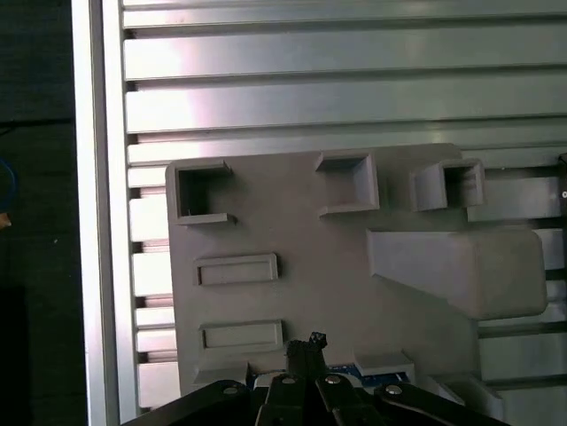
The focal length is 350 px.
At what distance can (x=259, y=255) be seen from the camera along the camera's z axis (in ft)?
0.783

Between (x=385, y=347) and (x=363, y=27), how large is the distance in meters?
0.238

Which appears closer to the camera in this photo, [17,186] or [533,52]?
[533,52]

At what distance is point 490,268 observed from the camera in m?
0.114

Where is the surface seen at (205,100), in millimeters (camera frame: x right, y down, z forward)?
(-57, -86, 258)

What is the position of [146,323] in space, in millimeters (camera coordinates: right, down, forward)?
(-98, 76, 253)

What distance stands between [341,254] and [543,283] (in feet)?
0.472

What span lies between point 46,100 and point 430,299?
1.253m

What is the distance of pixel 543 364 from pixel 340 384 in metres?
0.240

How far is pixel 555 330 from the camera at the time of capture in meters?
0.266

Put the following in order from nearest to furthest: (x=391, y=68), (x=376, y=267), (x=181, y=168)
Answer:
(x=181, y=168)
(x=376, y=267)
(x=391, y=68)

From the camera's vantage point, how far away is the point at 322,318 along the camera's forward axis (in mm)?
250

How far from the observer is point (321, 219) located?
0.825 feet

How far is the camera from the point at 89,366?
249mm

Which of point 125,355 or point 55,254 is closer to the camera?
point 125,355

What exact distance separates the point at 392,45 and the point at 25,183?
1178 mm

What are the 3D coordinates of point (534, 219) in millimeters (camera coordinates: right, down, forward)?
(194, 1, 267)

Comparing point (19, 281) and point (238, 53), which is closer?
point (238, 53)

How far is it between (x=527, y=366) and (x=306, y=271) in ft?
0.602

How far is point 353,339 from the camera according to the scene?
0.250 m

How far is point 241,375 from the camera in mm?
229

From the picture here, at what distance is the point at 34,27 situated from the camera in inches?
42.98

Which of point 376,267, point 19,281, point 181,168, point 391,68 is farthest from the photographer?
point 19,281
